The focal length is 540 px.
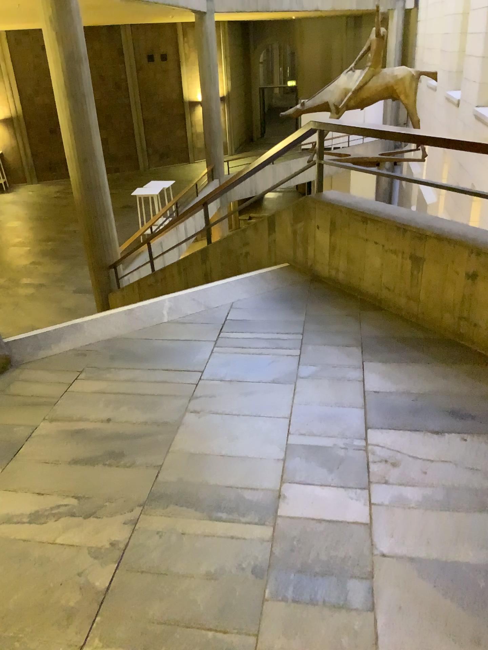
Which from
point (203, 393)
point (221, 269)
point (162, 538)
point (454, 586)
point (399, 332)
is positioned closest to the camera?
point (454, 586)

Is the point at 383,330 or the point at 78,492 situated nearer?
the point at 78,492

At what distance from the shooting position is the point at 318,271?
11.7 feet

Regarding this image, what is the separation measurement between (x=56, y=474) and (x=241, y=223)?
2805 mm

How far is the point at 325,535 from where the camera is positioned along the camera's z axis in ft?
5.55

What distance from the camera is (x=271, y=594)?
1.52 metres

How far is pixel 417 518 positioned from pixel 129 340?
5.76ft

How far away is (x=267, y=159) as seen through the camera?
405 cm

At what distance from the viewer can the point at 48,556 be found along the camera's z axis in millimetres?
1686

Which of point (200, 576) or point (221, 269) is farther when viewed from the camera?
point (221, 269)

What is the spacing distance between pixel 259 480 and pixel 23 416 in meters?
1.11

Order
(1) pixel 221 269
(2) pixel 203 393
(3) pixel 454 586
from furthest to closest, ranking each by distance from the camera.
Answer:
(1) pixel 221 269 > (2) pixel 203 393 > (3) pixel 454 586

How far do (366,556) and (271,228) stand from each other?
8.99 ft

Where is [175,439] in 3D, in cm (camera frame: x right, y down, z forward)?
(-27, 49, 216)

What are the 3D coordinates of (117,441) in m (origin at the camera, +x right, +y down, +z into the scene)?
(-0.50, 0.50, 2.16)

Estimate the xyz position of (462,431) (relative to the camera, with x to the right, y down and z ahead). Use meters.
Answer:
(0.85, 0.44, 2.09)

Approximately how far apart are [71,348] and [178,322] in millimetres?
602

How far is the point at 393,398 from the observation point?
2311 mm

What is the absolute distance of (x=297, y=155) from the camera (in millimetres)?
3719

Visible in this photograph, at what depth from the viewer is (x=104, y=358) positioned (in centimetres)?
277

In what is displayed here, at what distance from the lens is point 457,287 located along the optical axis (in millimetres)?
2625

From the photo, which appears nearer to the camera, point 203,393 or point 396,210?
point 203,393

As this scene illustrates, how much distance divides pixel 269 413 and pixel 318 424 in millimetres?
211
